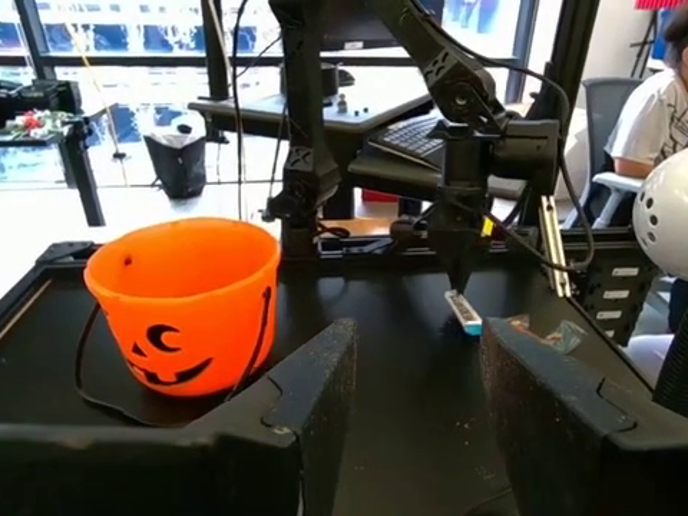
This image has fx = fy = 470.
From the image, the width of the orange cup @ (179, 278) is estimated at 146 millimeters.
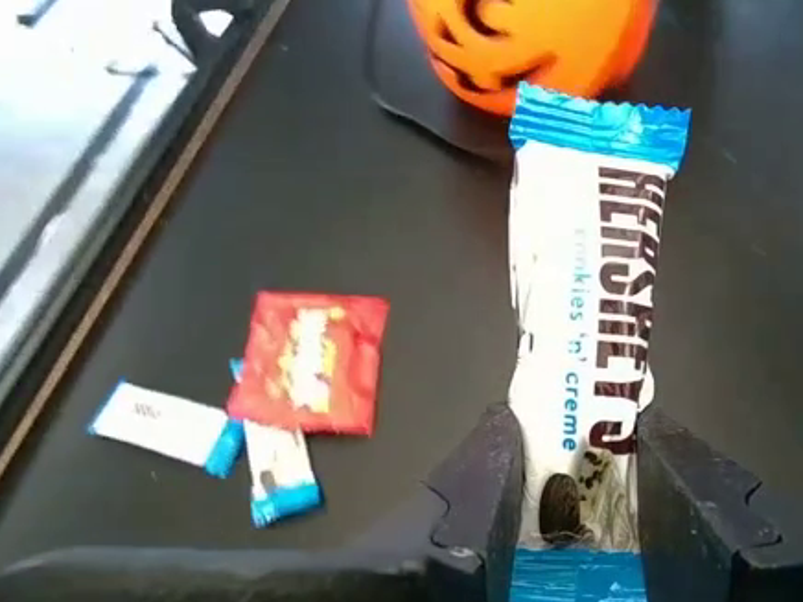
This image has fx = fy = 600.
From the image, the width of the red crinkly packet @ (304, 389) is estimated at 78 millimeters.
